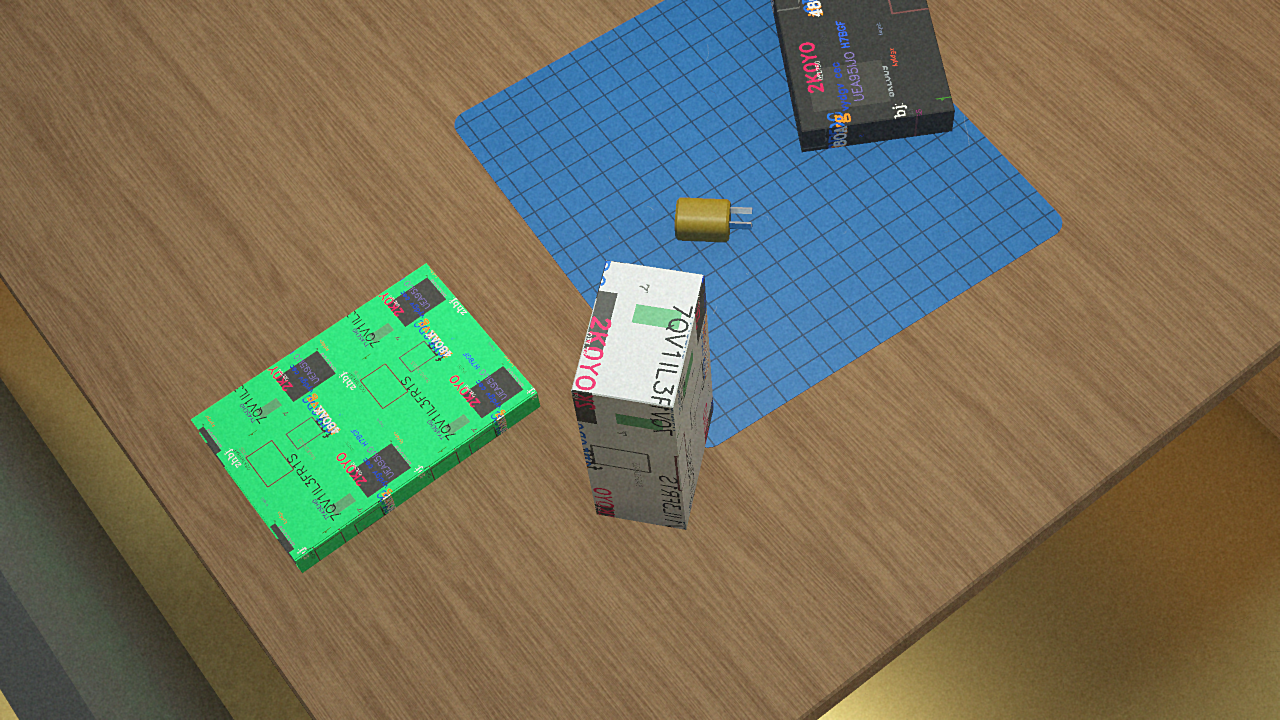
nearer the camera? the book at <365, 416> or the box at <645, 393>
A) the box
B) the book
A) the box
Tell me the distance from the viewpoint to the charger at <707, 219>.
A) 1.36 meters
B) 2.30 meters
A) 1.36 meters
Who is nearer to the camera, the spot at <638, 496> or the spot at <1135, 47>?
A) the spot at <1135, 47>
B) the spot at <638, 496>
B) the spot at <638, 496>
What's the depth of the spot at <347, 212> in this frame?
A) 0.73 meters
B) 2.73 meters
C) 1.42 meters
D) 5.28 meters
C) 1.42 meters
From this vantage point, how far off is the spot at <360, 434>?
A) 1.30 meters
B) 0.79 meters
A) 1.30 meters
